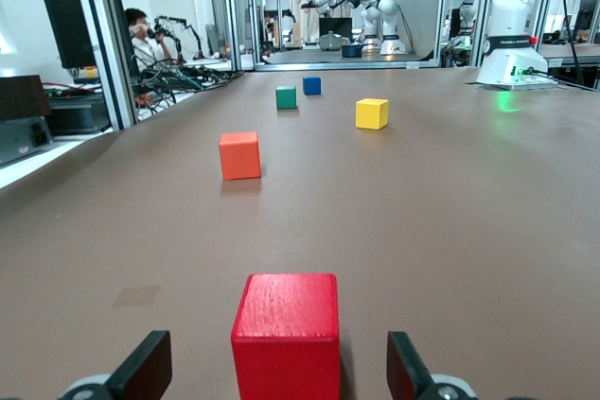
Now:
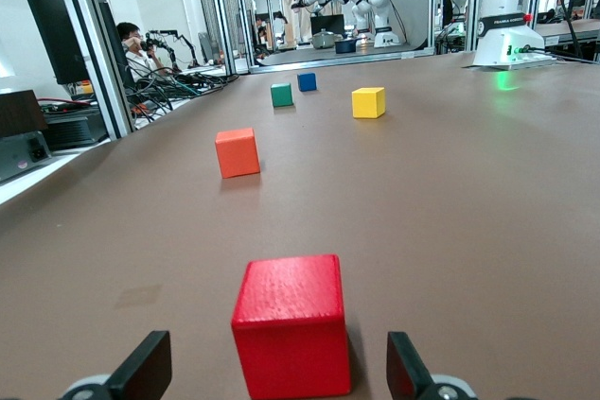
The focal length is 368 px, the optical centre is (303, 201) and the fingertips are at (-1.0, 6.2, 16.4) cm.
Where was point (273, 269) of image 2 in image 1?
[273, 284]
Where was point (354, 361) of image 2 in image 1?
[344, 379]
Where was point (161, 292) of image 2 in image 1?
[160, 293]
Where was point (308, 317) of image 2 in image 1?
[304, 336]
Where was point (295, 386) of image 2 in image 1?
[287, 399]
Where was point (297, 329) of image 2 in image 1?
[293, 347]
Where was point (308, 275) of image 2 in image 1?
[306, 293]
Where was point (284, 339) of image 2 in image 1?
[280, 354]
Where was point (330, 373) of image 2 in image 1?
[321, 389]
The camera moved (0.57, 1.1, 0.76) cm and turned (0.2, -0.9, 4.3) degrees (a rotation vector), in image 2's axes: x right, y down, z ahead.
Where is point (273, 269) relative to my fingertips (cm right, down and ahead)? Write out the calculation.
In image 1: (273, 284)
Lens distortion: small
With the camera's turn undone = (273, 284) rotated by (-0.2, 0.9, -4.3) degrees = (285, 287)
Parallax in y = 287 - 269 = 18 px
Pixels from centre = 287 - 201 = 86 px
Depth = (focal length · move down - pixels from centre · move ahead) / parallax = (368 · 1.1 - 86 · 0.76) / 18 = (404.8 - 65.36) / 18 = 339.44 / 18 = 18.9 cm
Right of the camera = (x - centre x) · depth / focal length = (273 - 303) · 18.9 / 368 = -1.5 cm
Down from the camera = (y - centre y) · depth / focal length = (269 - 201) · 18.9 / 368 = 3.5 cm
From the fingertips = (right, down, depth) - fingertips = (-1.5, 3.5, 18.9) - (-1.0, 6.2, 16.4) = (-0.5, -2.7, 2.5) cm
Between the fingers? no
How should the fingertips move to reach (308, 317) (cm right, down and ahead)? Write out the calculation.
In image 1: (304, 336)
Lens distortion: small
With the camera's turn undone = (304, 336) rotated by (-0.2, 0.9, -4.3) degrees = (320, 337)
Parallax in y = 337 - 317 = 20 px
Pixels from centre = 337 - 201 = 136 px
Depth = (focal length · move down - pixels from centre · move ahead) / parallax = (368 · 1.1 - 136 · 0.76) / 20 = (404.8 - 103.36) / 20 = 301.44 / 20 = 15.1 cm
Right of the camera = (x - centre x) · depth / focal length = (308 - 303) · 15.1 / 368 = 0.2 cm
Down from the camera = (y - centre y) · depth / focal length = (317 - 201) · 15.1 / 368 = 4.8 cm
From the fingertips = (right, down, depth) - fingertips = (0.2, 4.8, 15.1) - (-1.0, 6.2, 16.4) = (1.2, -1.4, -1.3) cm
Between the fingers? maybe
